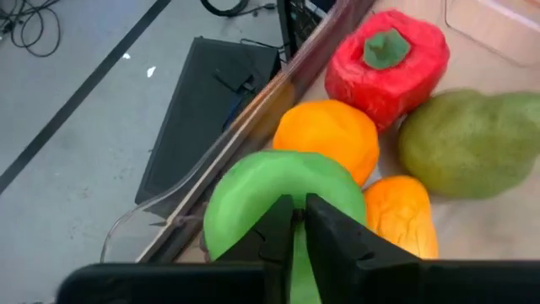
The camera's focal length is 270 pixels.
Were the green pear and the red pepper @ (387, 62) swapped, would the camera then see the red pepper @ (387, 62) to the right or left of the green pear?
right
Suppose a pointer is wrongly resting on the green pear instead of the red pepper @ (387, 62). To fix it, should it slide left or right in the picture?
left
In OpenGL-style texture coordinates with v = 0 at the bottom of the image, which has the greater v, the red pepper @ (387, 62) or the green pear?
the red pepper
